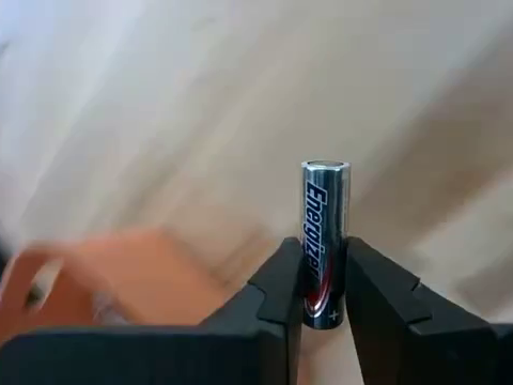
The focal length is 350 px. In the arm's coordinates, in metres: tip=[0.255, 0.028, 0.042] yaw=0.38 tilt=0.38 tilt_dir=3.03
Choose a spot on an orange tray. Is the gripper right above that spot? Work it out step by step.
Orange tray: pixel (110, 277)
Going straight down, the gripper lands at: (327, 255)
Offset right in the picture: about -0.097 m
Offset up in the picture: about -0.023 m
Picture right, in the arm's axes = (cos(yaw), sin(yaw)) = (cos(0.38), sin(0.38)) = (0.929, 0.371)
Picture up, in the arm's axes = (-sin(yaw), cos(yaw)) = (-0.371, 0.929)
Move = offset right * picture right + offset up * picture up = -0.097 * (0.929, 0.371) + (-0.023) * (-0.371, 0.929) = (-0.082, -0.057) m
New position = tip + move = (0.255, 0.028) + (-0.082, -0.057) = (0.173, -0.029) m
Distance to move = sqrt((-0.082)^2 + (-0.057)^2) = 0.100 m
Lined up (within 0.02 m)? 0.100 >= 0.02, so no
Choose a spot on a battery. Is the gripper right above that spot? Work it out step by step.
Battery: pixel (325, 229)
Going straight down, the gripper lands at: (327, 255)
Offset right in the picture: about 0.003 m
Offset up in the picture: about 0.014 m
Picture right, in the arm's axes = (cos(yaw), sin(yaw)) = (cos(0.38), sin(0.38)) = (0.929, 0.371)
Picture up, in the arm's axes = (-sin(yaw), cos(yaw)) = (-0.371, 0.929)
Move = offset right * picture right + offset up * picture up = 0.003 * (0.929, 0.371) + 0.014 * (-0.371, 0.929) = (-0.002, 0.014) m
New position = tip + move = (0.255, 0.028) + (-0.002, 0.014) = (0.253, 0.042) m
Distance to move = sqrt((-0.002)^2 + 0.014^2) = 0.014 m
Lined up (within 0.02 m)? 0.014 < 0.02, so yes
